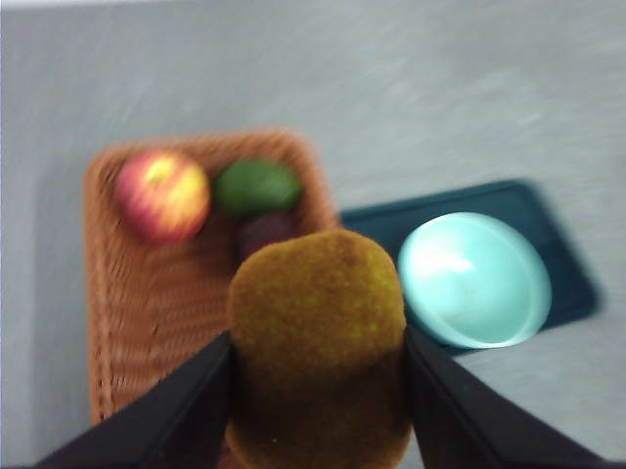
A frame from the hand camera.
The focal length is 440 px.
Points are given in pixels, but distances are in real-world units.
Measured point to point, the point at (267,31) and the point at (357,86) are 5.5 in apart.
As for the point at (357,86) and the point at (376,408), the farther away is the point at (357,86).
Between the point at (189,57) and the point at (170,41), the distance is 1.4 in.
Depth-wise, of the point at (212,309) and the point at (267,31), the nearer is the point at (212,309).
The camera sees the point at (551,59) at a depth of 24.6 in.
